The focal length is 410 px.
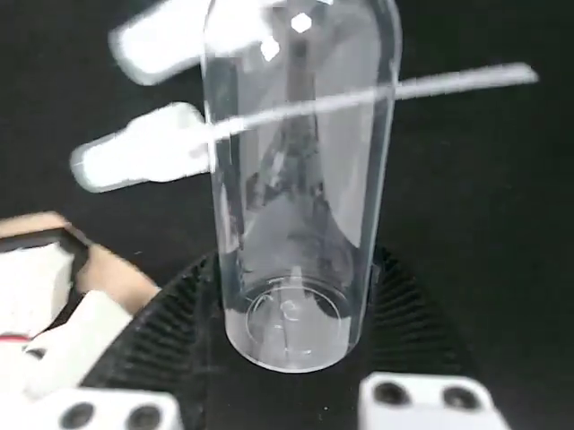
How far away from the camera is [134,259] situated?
6.66 inches

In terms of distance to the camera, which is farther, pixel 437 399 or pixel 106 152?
pixel 106 152

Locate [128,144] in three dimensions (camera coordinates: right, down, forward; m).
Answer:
(-0.054, -0.023, 0.142)

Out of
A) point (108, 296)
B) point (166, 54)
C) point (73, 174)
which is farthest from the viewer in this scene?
point (108, 296)

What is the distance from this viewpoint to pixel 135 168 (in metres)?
0.147

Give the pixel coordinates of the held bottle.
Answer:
[296,178]

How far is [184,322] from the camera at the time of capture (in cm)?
10.0

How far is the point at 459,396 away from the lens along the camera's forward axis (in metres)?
0.075

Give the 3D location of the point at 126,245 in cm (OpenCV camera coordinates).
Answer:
(-6.3, 1.4, 16.6)

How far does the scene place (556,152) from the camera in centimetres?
14.2

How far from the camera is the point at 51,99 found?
14.1 cm

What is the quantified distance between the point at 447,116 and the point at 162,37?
96 millimetres

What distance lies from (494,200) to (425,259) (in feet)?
0.111

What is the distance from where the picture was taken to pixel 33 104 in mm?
142

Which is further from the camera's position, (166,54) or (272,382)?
(272,382)

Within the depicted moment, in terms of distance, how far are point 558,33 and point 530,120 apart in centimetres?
2.7

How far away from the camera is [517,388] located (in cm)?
19.3

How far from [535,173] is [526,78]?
0.114 ft
